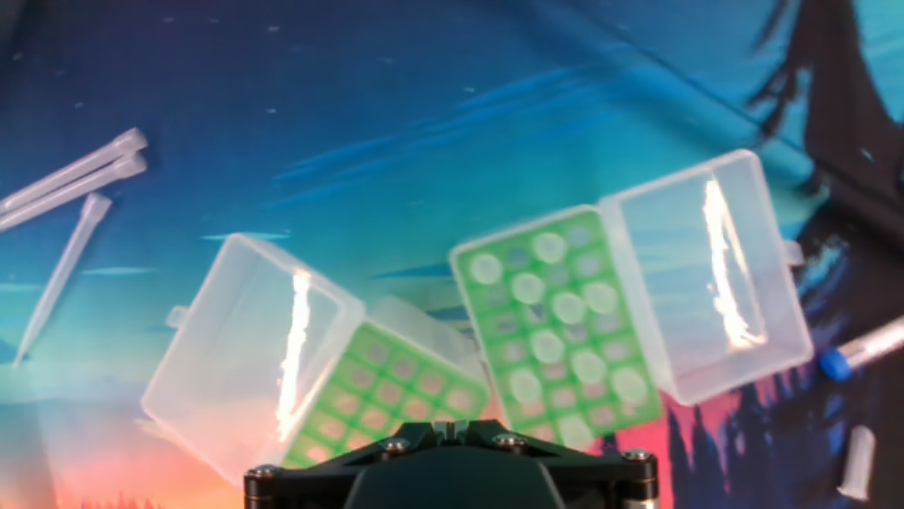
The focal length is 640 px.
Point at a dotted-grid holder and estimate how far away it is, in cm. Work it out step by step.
Location: (534, 273)
Edge pixels: (521, 227), (591, 439)
Apparent size = √((591 − 521)² + (439 − 227)²) = 223 px
True size ≈ 12.3 cm
Distance from the camera = focal length × true size / apparent size = 640 × 12.3 / 223 = 35.3 cm
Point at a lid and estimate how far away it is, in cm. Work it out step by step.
Location: (271, 320)
Edge pixels: (189, 447), (303, 265)
Apparent size = √((303 − 189)² + (447 − 265)²) = 215 px
True size ≈ 16.9 cm
Distance from the camera = focal length × true size / apparent size = 640 × 16.9 / 215 = 50.3 cm
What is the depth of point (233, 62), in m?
0.469
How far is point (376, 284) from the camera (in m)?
0.486
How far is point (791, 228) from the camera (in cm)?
48.0
